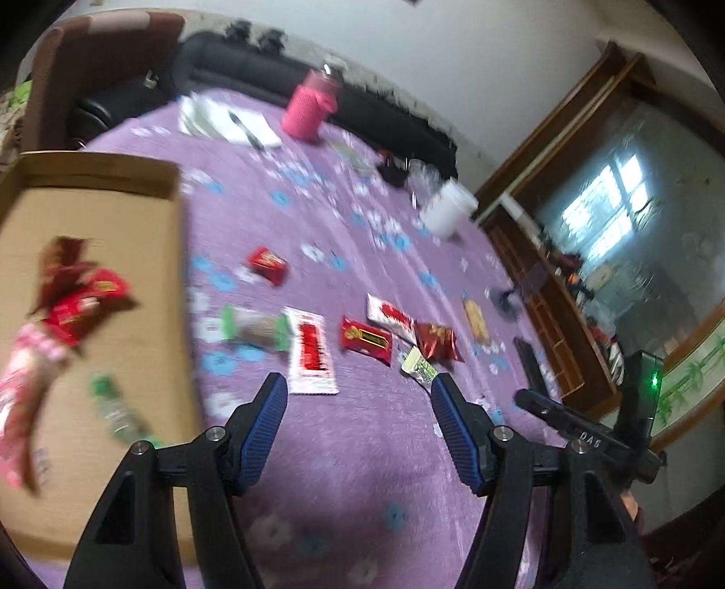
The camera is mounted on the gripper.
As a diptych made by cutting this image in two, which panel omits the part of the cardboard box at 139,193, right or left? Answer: right
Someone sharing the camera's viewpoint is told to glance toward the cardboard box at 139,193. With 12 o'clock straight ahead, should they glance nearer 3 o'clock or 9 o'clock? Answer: 9 o'clock
